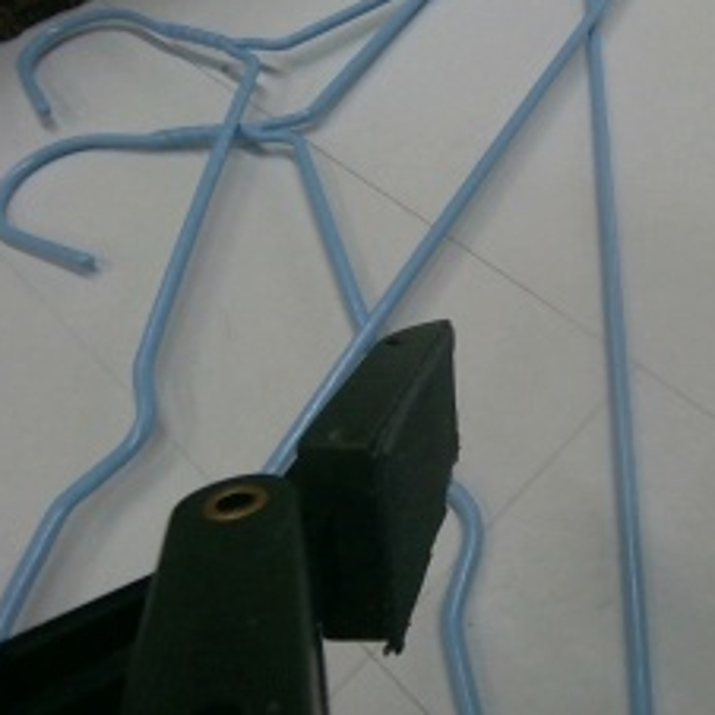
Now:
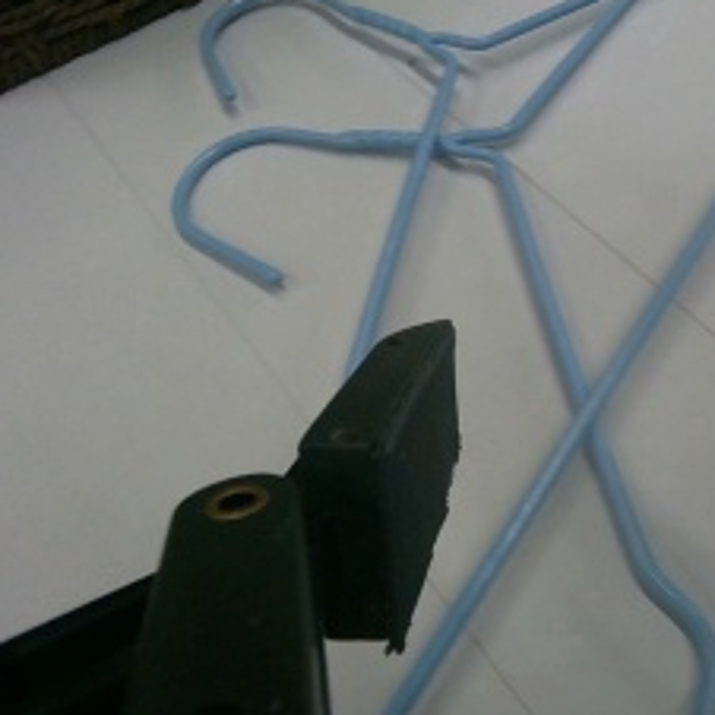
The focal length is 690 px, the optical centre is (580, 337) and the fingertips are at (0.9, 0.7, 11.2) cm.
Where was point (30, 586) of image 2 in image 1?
out of view
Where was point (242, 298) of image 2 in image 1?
[56, 284]
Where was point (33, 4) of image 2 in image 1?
out of view
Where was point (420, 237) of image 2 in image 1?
[226, 214]
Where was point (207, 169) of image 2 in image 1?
[24, 177]
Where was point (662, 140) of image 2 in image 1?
[450, 110]
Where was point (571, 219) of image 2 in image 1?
[364, 185]
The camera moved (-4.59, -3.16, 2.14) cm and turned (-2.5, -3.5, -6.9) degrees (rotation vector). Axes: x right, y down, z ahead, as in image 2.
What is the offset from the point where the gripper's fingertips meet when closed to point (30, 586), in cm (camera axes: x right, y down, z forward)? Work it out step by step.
Match in image 1: out of view, so can't triangulate
Estimated depth ≈ 15.1 cm
Right of the camera ≈ -12.2 cm
Down from the camera ≈ 5.5 cm
Offset = (right, down, depth) - fingertips = (-12.2, 5.5, 15.1) - (0.9, 0.7, 11.2) = (-13.1, 4.8, 3.9) cm
Is that point where the fingertips would close? no
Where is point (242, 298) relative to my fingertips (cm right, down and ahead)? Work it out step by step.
Match in image 1: (56, 284)
Lens distortion: small
Without the rotation = (56, 284) rotated by (2.5, 3.5, 6.9) degrees = (128, 199)
Shift in x = 128 - 242 = -114 px
Pixels from centre = 128 - 580 = -452 px
Depth = (focal length * move right - pixels from centre * move ahead) / shift = (690 * (-4.59) - (-452) * 2.14) / (-114) = (-3167.1 - (-967.28)) / (-114) = -2199.82 / (-114) = 19.3 cm
Right of the camera = (x - centre x) * depth / focal length = (242 - 580) * 19.3 / 690 = -9.5 cm
Down from the camera = (y - centre y) * depth / focal length = (298 - 337) * 19.3 / 690 = -1.1 cm
Offset = (right, down, depth) - fingertips = (-9.5, -1.1, 19.3) - (0.9, 0.7, 11.2) = (-10.4, -1.8, 8.1) cm
Is that point where the fingertips would close? no
